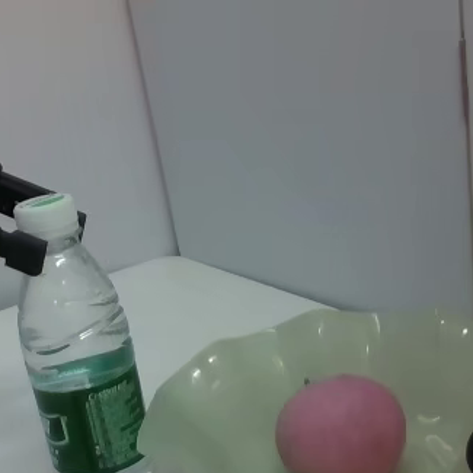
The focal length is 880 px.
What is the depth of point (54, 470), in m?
0.56
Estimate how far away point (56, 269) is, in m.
0.45
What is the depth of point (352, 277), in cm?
69.5
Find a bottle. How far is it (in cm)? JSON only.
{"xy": [76, 341], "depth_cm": 45.6}
